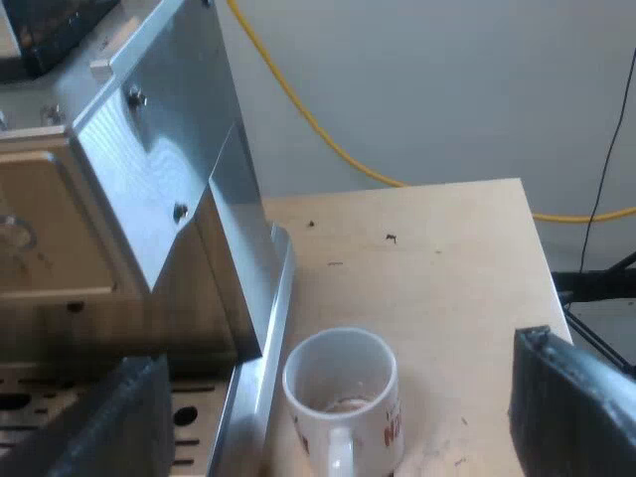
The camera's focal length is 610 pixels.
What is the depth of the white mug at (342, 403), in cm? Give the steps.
Physical size: about 7.6 cm
Endpoints: (290, 409), (398, 398)
Apparent size = sqrt((398 - 290)^2 + (409 - 398)^2) = 109 px
Depth = focal length * physical size / apparent size = 610 * 7.6 / 109 = 42.5 cm
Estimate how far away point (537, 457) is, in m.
0.101
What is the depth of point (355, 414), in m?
0.402
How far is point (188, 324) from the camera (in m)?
0.487
